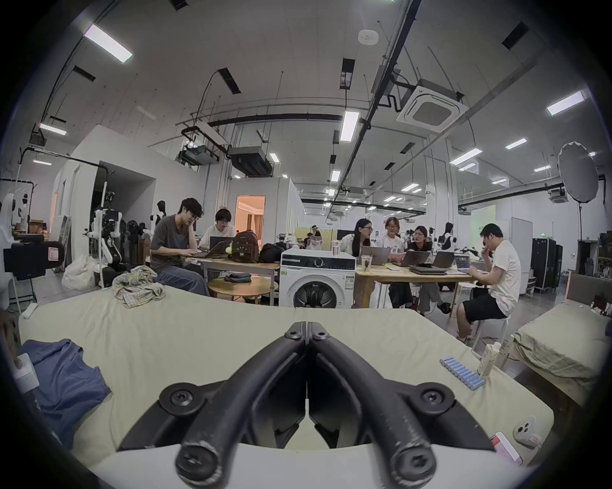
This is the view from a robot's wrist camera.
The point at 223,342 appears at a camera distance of 1.9 feet.
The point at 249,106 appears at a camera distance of 14.3 feet.
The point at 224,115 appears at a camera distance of 15.1 feet.
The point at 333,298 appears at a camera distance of 4.6 feet.
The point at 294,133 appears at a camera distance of 20.0 feet.
